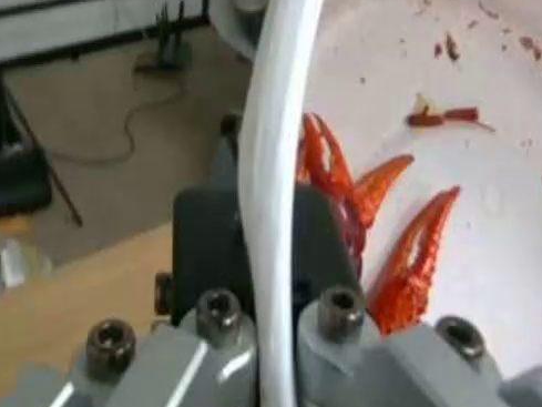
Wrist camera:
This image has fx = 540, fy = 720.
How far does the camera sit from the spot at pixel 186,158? 2.42 m.
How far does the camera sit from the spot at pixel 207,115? 2.70 m.
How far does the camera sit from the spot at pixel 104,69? 2.91 m.
